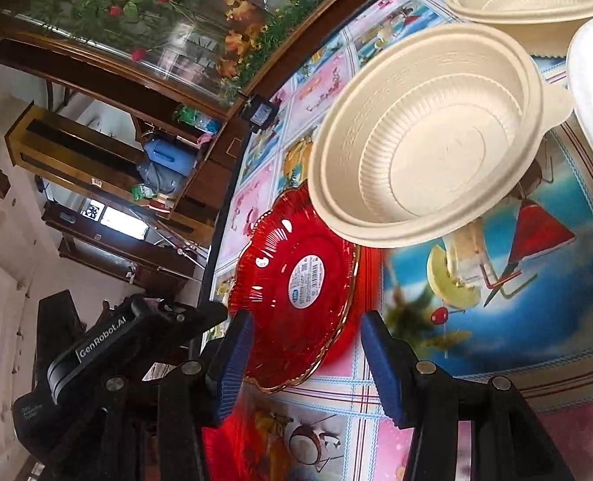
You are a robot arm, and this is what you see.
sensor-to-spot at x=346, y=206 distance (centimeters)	14.3
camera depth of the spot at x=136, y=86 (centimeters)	122.0
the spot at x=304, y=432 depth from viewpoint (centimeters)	14.9
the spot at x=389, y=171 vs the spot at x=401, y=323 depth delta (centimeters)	4.7
